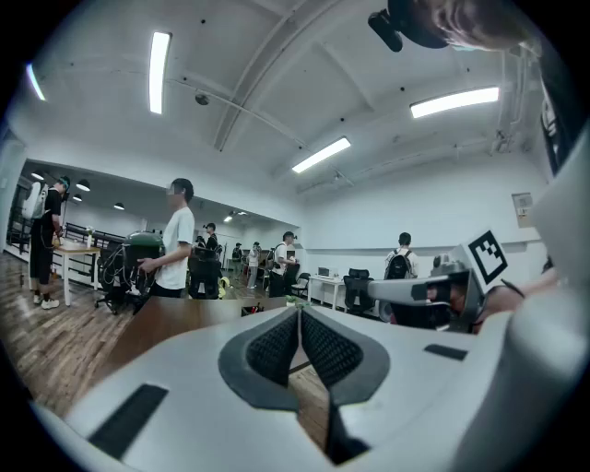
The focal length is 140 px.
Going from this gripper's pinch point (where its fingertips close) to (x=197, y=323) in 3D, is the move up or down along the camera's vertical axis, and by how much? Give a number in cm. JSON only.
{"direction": "down", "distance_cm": 38.8}

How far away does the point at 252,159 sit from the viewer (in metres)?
3.245

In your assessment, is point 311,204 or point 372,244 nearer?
point 372,244

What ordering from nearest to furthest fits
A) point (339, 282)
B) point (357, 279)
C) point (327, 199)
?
point (357, 279), point (339, 282), point (327, 199)

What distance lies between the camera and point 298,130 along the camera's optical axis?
229.0 cm

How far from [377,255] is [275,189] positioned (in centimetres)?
306.9

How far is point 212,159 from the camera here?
268.3 cm

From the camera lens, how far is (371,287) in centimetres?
15.4

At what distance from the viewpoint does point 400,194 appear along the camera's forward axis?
7.744 feet

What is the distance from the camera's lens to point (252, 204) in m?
3.306

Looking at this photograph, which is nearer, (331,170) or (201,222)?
(331,170)

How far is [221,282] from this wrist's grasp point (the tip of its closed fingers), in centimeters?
248.6

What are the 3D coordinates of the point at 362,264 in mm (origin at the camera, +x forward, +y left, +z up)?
(2867, -1434, -619)

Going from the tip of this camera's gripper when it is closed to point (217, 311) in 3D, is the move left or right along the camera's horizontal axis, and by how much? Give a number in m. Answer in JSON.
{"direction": "left", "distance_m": 0.512}

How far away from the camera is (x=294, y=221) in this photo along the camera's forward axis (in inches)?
161.69

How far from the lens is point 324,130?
2.208m

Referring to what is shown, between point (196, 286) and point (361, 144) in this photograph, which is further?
point (361, 144)

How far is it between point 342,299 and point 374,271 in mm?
1043

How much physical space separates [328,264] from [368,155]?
2.721m

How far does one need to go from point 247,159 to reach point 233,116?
1.317m

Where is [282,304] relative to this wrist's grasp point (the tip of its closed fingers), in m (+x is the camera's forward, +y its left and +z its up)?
(0.939, 0.130, -0.501)

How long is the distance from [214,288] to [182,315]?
59.46 inches

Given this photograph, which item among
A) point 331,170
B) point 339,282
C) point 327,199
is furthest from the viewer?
point 327,199

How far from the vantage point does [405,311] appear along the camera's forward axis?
0.477 ft

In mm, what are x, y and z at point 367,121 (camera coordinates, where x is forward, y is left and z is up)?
(1696, -1108, 1835)

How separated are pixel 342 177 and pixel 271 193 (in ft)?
6.211

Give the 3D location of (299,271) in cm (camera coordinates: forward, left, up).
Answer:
(419.4, -4.4, -109.3)
